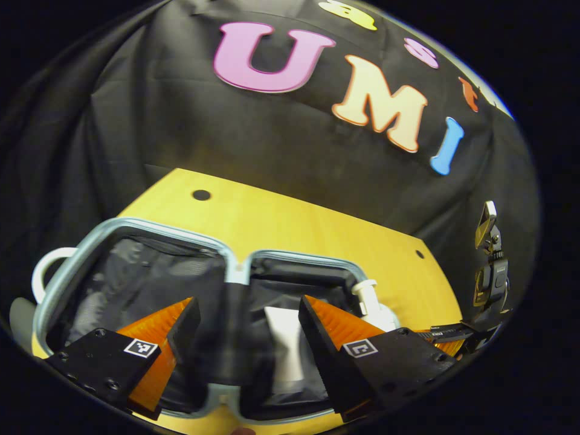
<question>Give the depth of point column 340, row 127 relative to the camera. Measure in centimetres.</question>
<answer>52.2</answer>
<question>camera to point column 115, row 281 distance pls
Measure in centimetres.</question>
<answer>16.6</answer>
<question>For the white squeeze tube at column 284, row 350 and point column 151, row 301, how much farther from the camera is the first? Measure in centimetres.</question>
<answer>3.0</answer>
